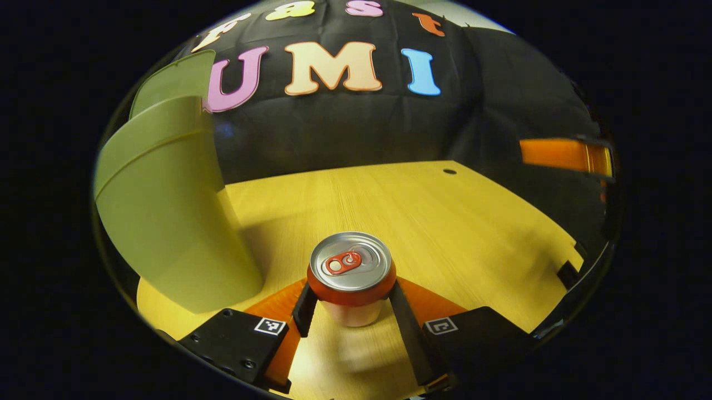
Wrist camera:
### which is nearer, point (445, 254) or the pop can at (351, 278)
The pop can at (351, 278)

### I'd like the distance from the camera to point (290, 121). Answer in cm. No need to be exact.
52 centimetres

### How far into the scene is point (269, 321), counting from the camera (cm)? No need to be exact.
6 centimetres

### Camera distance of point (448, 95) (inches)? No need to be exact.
20 inches

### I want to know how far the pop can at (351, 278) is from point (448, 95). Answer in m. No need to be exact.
0.76 metres

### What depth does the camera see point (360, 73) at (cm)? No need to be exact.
47 centimetres

